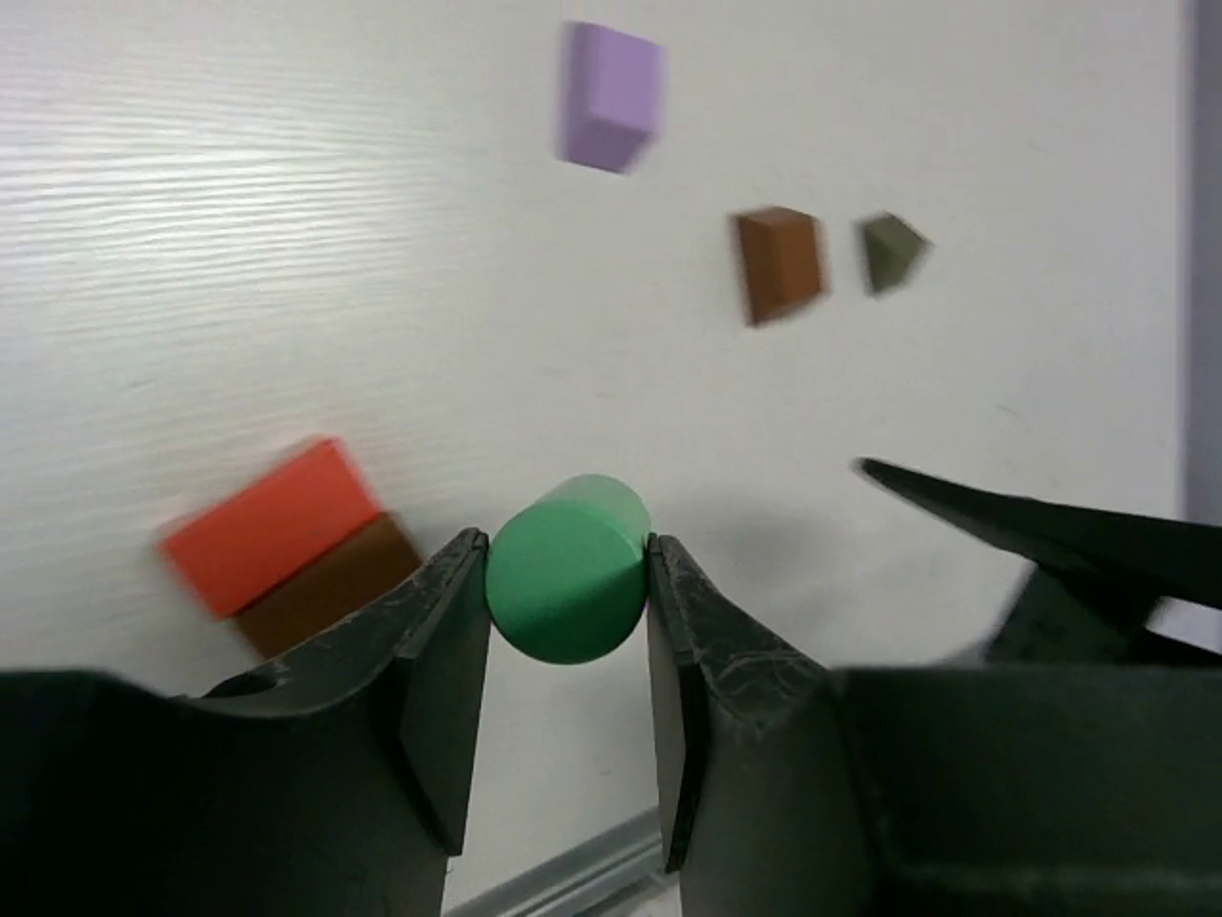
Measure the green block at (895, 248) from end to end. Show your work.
Actual span ≈ 3.6 cm
Endpoints: (890, 215), (902, 283)
Span in pixels = √((902 - 890)² + (283 - 215)²) = 69 px
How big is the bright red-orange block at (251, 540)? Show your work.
Actual span ≈ 5.8 cm
Endpoints: (188, 583), (356, 471)
Span in pixels = √((356 - 188)² + (583 - 471)²) = 202 px
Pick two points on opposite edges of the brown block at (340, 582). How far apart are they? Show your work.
Actual span ≈ 5.6 cm
Endpoints: (253, 643), (405, 538)
Span in pixels = √((405 - 253)² + (643 - 538)²) = 185 px
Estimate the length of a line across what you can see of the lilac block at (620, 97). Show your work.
Actual span ≈ 3.6 cm
Endpoints: (566, 95), (660, 100)
Span in pixels = √((660 - 566)² + (100 - 95)²) = 94 px
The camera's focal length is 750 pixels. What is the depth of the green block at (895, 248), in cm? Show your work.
Depth = focal length × actual span / span in pixels = 750 × 3.6 / 69 = 39.1 cm
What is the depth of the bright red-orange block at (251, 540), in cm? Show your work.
Depth = focal length × actual span / span in pixels = 750 × 5.8 / 202 = 21.5 cm
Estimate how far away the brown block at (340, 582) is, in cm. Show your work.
Depth = focal length × actual span / span in pixels = 750 × 5.6 / 185 = 22.7 cm
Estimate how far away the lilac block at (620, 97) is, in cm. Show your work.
Depth = focal length × actual span / span in pixels = 750 × 3.6 / 94 = 28.7 cm
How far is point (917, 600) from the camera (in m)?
0.438
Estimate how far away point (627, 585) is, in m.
0.138
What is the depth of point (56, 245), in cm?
21.7
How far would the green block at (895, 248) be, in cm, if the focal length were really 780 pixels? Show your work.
Depth = focal length × actual span / span in pixels = 780 × 3.6 / 69 = 40.7 cm
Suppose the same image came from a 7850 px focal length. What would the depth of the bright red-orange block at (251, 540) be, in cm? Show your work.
Depth = focal length × actual span / span in pixels = 7850 × 5.8 / 202 = 225.4 cm
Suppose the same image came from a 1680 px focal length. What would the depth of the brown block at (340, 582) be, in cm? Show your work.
Depth = focal length × actual span / span in pixels = 1680 × 5.6 / 185 = 50.9 cm
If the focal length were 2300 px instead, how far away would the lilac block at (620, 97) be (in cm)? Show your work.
Depth = focal length × actual span / span in pixels = 2300 × 3.6 / 94 = 88.1 cm
